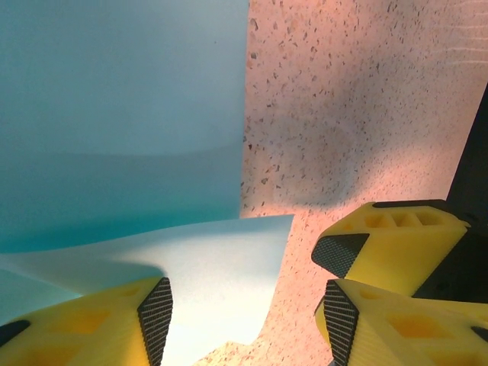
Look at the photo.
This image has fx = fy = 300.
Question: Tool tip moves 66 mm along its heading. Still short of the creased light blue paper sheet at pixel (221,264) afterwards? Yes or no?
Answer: no

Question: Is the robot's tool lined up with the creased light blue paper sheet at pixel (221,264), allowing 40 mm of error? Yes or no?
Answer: yes

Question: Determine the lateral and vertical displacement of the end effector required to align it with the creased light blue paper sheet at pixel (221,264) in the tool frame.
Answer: 12 mm to the left, 20 mm down

